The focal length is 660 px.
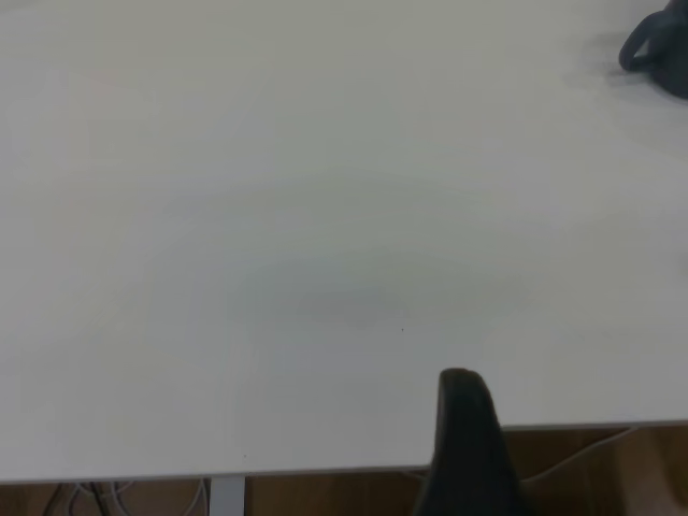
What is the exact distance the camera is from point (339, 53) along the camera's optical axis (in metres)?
0.610

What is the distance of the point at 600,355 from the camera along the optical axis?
48.4cm

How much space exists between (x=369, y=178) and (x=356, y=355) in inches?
6.08

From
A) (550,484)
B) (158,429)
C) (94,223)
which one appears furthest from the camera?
(550,484)

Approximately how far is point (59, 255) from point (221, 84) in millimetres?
206

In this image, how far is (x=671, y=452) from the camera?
46.19 inches

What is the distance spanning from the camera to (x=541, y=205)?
1.767ft

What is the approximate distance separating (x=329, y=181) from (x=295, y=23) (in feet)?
0.587

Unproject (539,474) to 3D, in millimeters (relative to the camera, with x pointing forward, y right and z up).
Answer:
(1160, 328, -366)

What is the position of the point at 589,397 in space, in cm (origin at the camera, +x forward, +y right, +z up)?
(47.2, 16.9, -9.3)

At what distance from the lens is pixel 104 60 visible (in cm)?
60.9

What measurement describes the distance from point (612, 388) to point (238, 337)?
27.4 cm

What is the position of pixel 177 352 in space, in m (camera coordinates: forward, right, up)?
(0.490, -0.128, -0.064)

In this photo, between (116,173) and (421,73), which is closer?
(116,173)

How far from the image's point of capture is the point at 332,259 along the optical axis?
20.49 inches

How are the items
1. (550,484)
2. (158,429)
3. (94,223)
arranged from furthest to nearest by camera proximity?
(550,484)
(94,223)
(158,429)

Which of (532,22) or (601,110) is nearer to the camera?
(601,110)

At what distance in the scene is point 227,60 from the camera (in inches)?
23.91

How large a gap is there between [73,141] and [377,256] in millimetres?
282

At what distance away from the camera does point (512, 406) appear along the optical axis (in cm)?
46.9

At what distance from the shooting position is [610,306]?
1.642 feet

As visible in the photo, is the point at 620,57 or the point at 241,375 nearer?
the point at 241,375

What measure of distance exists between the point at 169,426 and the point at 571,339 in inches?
11.72
